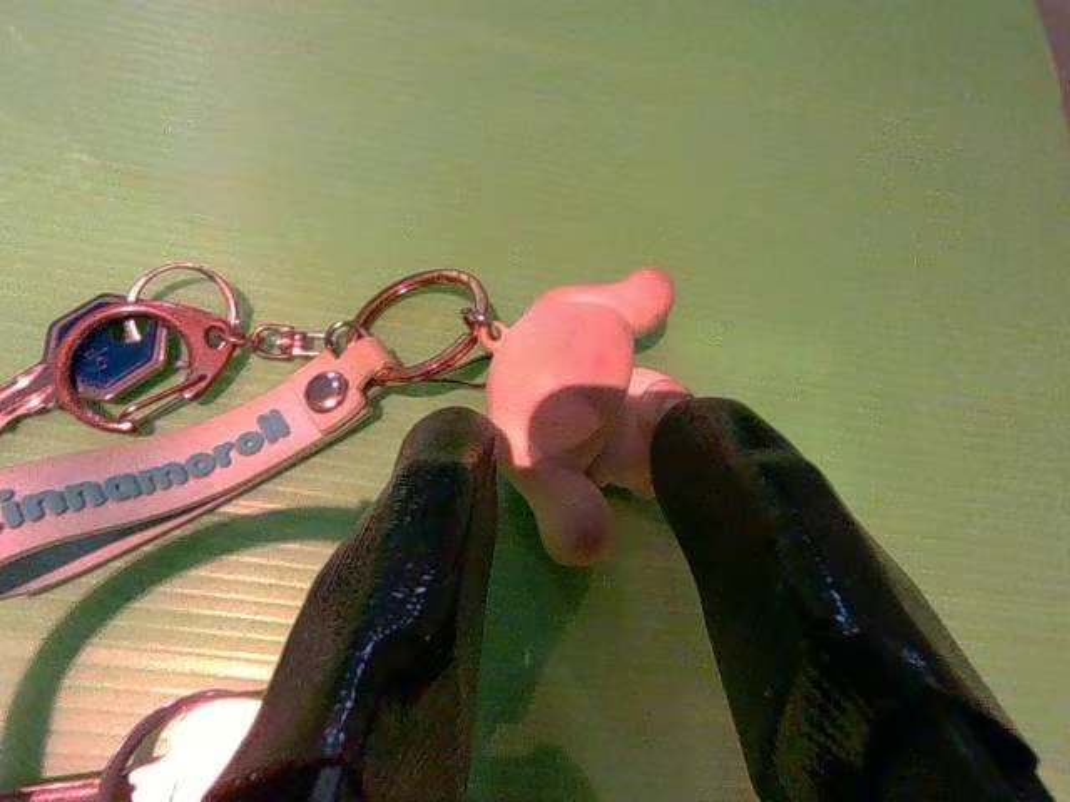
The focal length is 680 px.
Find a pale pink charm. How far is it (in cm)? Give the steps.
Position in the image: (569, 393)
Endpoints: (571, 287), (606, 552)
Size in pixels = √((606 − 571)² + (552 − 287)²) = 267 px
Physical size ≈ 4.6 cm
Depth = focal length × physical size ÷ size in pixels = 680 × 4.6 ÷ 267 = 11.7 cm
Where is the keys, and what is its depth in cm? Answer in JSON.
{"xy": [159, 358], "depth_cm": 11.7}
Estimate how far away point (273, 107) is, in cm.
14.5
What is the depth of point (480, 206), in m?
0.14
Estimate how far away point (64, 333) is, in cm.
11.4
